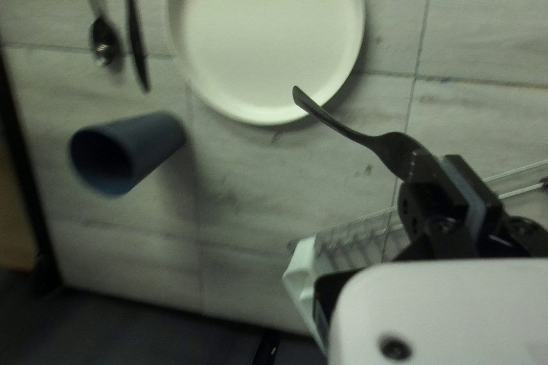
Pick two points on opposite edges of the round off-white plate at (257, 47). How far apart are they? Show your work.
True span: about 23.4 cm
Edge pixels: (178, 62), (354, 62)
Span in the image = 354 - 178 = 176 px
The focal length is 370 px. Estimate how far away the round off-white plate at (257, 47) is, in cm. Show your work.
Depth = focal length * true span / span in the image = 370 * 23.4 / 176 = 49.2 cm
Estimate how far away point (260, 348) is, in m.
0.722
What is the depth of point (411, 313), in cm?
7.1
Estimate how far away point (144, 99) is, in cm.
54.4
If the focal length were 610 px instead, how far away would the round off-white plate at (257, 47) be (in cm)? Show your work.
Depth = focal length * true span / span in the image = 610 * 23.4 / 176 = 81.1 cm
